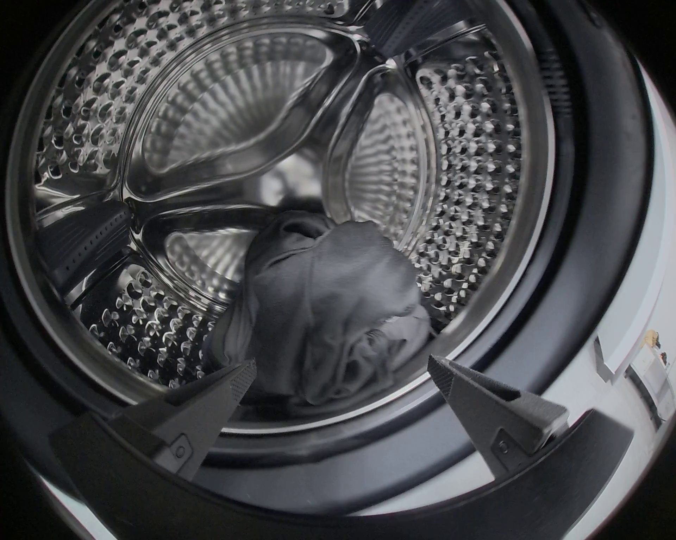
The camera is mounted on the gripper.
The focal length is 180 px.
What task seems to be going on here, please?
A gripper seems to be loading fabric into a laundry machine or taking it out.
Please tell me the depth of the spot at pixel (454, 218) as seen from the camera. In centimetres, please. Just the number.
27.0
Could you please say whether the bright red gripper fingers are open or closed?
They're open, but dark grey or black, not red.
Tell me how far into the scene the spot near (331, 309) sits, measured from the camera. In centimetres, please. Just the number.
11.0
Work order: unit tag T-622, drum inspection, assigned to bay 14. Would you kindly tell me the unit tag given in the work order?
The unit tag in the work order is T-622.
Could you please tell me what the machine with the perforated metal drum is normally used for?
Washing or drying laundry
